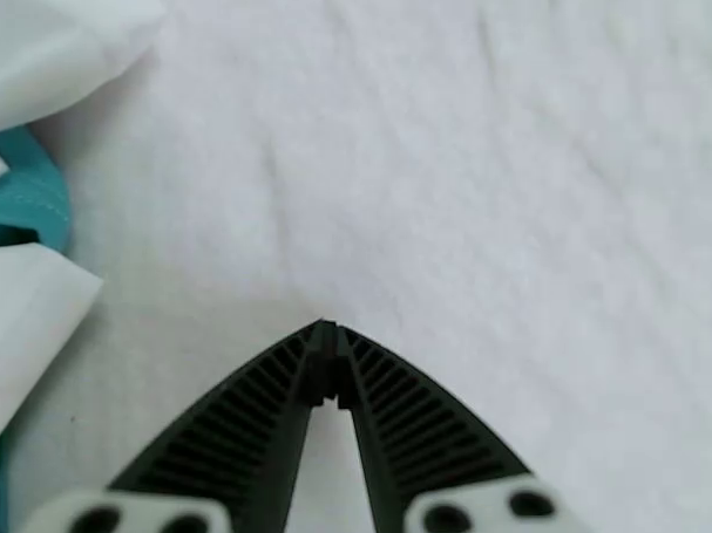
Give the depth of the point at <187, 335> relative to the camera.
about 14.3 cm

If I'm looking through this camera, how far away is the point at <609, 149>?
about 12.9 cm

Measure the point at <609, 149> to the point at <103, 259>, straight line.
about 13.5 cm

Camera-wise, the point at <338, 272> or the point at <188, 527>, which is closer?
the point at <188, 527>

